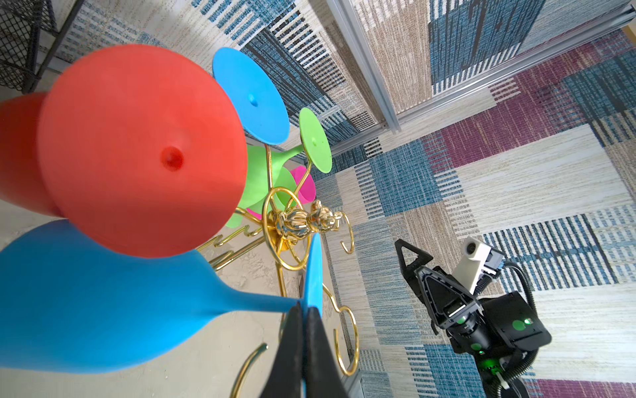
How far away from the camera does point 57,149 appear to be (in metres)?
0.071

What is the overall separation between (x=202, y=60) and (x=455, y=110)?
0.755 m

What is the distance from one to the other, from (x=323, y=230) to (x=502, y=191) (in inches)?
29.10

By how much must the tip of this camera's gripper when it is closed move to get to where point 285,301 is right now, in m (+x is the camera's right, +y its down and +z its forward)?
(-0.010, 0.001, 0.020)

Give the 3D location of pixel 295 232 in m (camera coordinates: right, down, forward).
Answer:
(-0.008, 0.030, 0.181)

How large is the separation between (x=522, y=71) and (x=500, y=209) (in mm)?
384

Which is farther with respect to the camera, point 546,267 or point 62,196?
point 546,267

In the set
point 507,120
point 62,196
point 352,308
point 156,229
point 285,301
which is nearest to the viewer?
point 62,196

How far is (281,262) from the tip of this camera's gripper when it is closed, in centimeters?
8.3

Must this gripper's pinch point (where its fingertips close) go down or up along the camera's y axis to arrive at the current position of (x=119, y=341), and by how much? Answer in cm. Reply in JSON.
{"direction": "down", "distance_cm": 1.7}

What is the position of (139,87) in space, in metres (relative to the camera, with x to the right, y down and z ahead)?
(-0.068, -0.041, 0.092)

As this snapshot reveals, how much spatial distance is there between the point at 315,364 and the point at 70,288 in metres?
0.121

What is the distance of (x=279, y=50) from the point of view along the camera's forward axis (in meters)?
0.444

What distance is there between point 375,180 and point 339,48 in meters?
0.490

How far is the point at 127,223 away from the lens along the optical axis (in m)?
0.084

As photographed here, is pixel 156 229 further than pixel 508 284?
No

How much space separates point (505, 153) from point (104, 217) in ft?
2.898

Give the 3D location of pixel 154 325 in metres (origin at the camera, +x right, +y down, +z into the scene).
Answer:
(-0.079, 0.065, 0.116)

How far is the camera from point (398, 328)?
0.764 metres

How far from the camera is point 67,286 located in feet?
0.341

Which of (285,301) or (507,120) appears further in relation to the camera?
(507,120)

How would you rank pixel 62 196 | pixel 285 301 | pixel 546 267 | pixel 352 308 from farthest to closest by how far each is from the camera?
pixel 352 308, pixel 546 267, pixel 285 301, pixel 62 196

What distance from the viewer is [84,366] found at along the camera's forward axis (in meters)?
0.105

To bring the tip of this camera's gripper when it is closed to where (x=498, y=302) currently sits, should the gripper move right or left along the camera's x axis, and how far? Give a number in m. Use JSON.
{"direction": "right", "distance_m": 0.327}

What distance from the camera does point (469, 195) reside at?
0.690 meters

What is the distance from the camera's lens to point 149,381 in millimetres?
311

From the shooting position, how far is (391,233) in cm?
80.2
